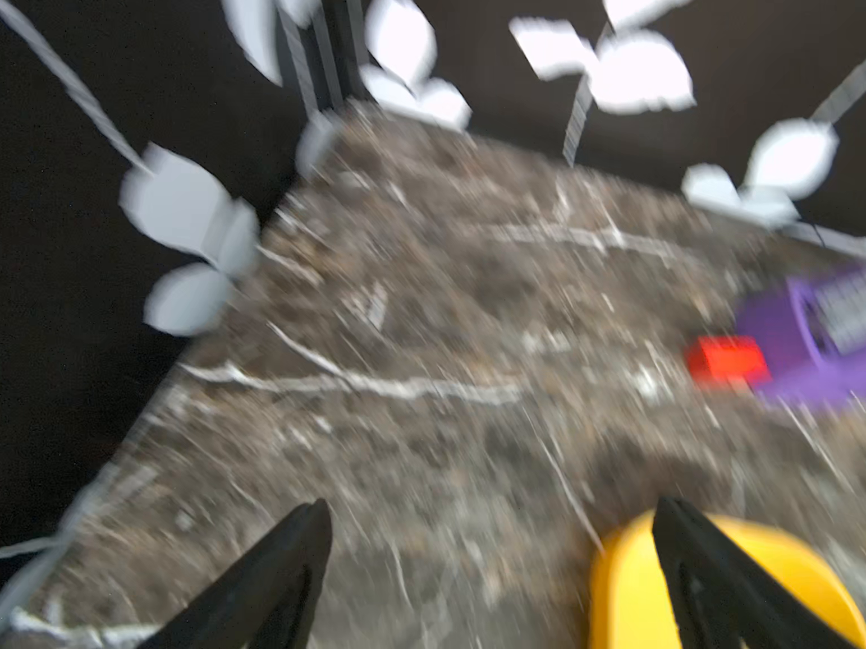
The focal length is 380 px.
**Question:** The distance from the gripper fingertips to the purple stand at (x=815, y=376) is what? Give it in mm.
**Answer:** 356 mm

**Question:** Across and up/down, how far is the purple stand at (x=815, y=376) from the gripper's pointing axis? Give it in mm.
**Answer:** right by 277 mm and down by 107 mm

